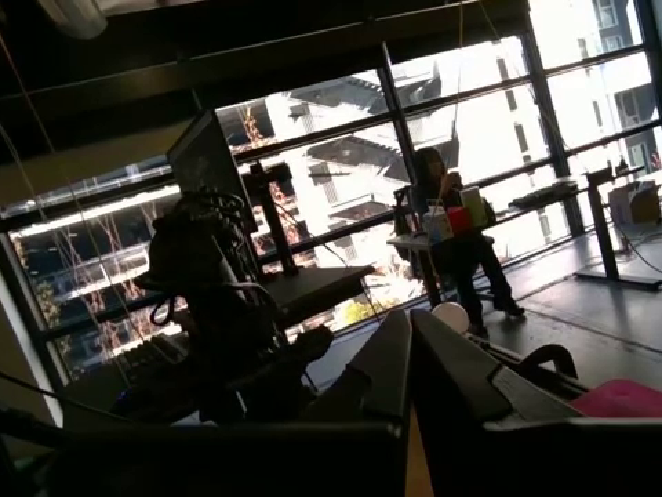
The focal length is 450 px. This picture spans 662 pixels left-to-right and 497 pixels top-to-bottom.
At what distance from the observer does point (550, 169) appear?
4.32 m

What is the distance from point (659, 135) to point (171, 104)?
4.95 m

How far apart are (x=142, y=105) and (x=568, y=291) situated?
138.80 inches

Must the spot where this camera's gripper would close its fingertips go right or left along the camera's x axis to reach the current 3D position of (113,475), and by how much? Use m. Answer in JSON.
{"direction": "left", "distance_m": 0.038}

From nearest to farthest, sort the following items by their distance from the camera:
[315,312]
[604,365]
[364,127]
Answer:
[315,312]
[604,365]
[364,127]

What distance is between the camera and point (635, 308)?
257.6cm

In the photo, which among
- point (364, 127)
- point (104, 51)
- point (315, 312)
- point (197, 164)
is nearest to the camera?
point (315, 312)

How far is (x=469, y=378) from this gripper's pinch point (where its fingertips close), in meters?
0.04

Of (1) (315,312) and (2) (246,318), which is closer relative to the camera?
(2) (246,318)

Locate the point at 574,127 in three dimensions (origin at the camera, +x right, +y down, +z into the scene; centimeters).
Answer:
(250.8, -124.6, 437.3)

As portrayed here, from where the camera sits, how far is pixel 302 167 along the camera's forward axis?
3.77 metres

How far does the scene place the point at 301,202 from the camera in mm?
3775

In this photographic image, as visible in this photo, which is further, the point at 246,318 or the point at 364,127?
the point at 364,127

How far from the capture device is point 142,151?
3557 mm

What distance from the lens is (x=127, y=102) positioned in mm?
3494

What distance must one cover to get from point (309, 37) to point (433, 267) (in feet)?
7.35

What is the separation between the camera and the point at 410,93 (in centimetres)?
398.3

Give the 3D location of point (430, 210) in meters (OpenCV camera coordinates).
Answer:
(0.581, -0.219, 2.547)

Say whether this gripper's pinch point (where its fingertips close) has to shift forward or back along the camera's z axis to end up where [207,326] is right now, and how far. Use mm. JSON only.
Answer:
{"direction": "forward", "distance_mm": 357}

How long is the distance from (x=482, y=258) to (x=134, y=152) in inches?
107.21

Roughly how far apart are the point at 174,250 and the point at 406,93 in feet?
12.81

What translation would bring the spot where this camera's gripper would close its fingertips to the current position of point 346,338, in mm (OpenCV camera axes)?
(114, 712, 3515)

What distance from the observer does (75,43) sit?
10.935ft

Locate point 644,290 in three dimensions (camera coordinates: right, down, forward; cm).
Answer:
(207.0, 27.8, 275.0)

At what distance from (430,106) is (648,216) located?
7.741 ft

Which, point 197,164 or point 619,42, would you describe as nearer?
point 197,164

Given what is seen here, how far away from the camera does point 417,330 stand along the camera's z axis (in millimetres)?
88
